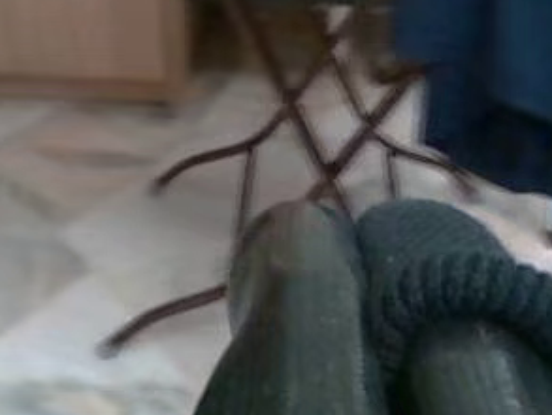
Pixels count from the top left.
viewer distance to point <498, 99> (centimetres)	54.1
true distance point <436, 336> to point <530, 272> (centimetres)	1.1
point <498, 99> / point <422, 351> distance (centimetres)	50.6
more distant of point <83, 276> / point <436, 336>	point <83, 276>
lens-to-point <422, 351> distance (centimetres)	6.5
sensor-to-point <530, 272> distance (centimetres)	6.8
